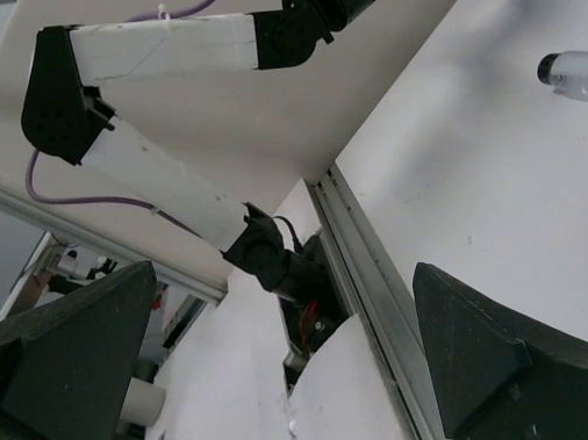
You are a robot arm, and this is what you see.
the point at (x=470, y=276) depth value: 42.0 cm
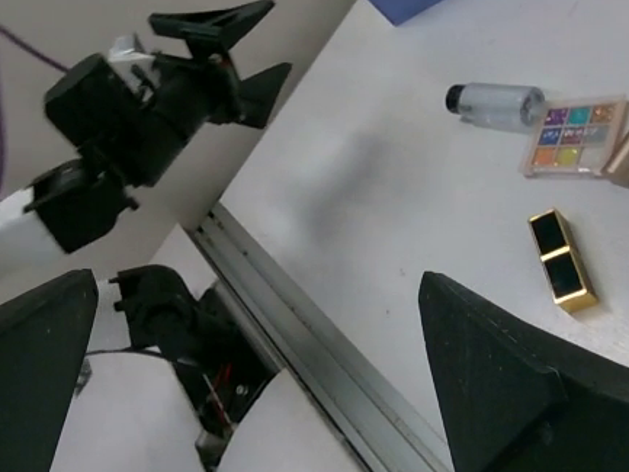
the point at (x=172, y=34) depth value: 52.6 cm
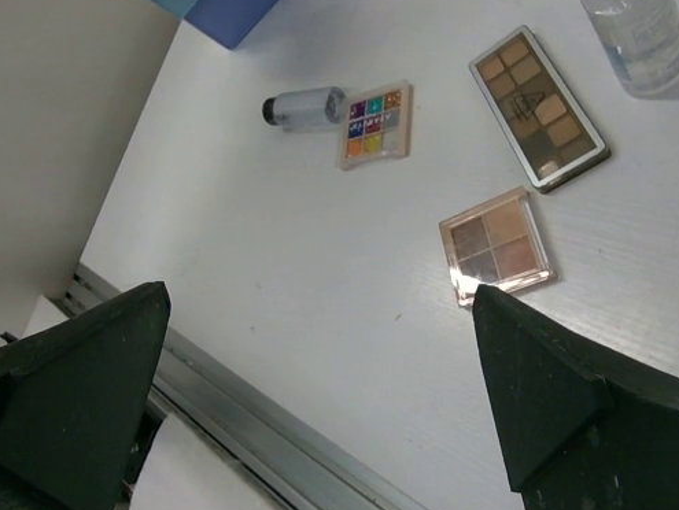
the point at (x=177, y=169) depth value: 68.0 cm
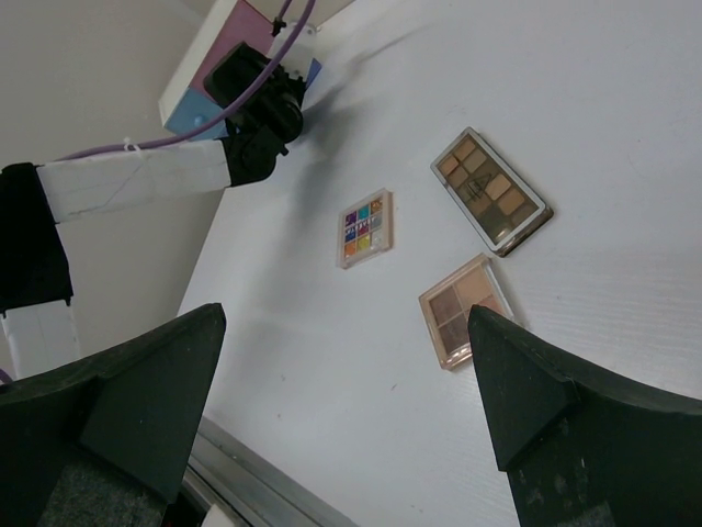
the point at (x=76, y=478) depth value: 7.7 cm
